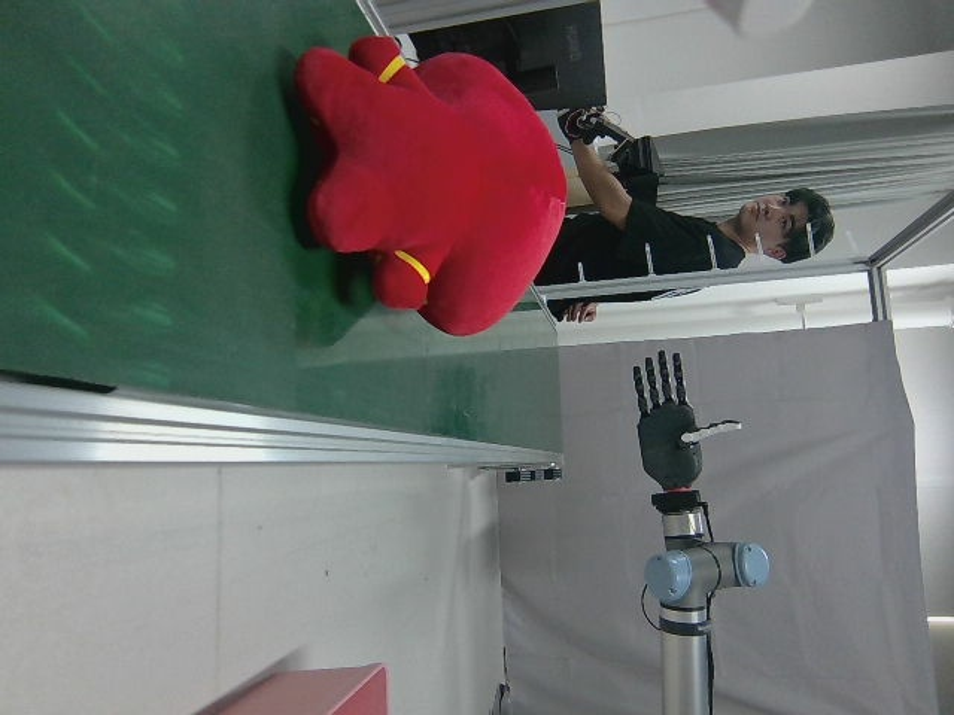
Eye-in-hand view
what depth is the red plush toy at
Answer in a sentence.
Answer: It's roughly 32.8cm from the lens.
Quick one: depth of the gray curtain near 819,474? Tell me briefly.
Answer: Around 155.1cm.
